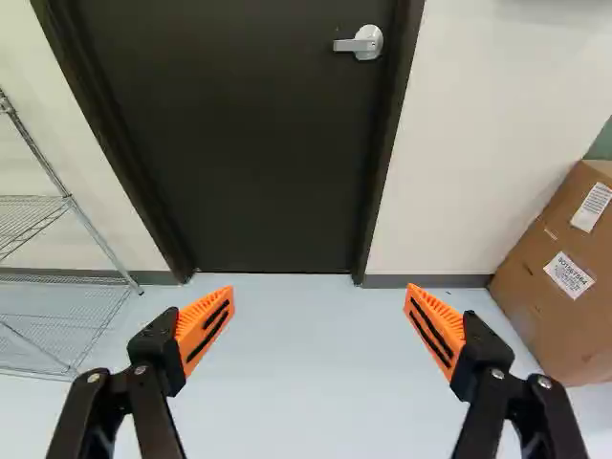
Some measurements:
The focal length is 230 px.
From this vantage point, how far off is the spot at (459, 276), in cm? A rough figure will do. The distance between the lens and the spot at (459, 276) is 117 cm.
How much more remote from the camera is the spot at (333, 293) than the spot at (290, 185), in cm? A rough figure will do. Compared with the spot at (290, 185), the spot at (333, 293) is farther from the lens by 23 cm.
Could you estimate how far the spot at (60, 88) is from the camera, in cm? A rough figure will do. The distance from the camera to the spot at (60, 88) comes out to 70 cm.
From the viewpoint of this shot, is the spot at (338, 198) under 50 cm away? No
In this picture, how far from the camera is the spot at (403, 176), in cm? A rough figure will do. The depth at the spot at (403, 176) is 87 cm.
depth of the spot at (461, 283)
Report lengths in cm. A rough figure will do. The distance from the camera to the spot at (461, 283) comes out to 119 cm.
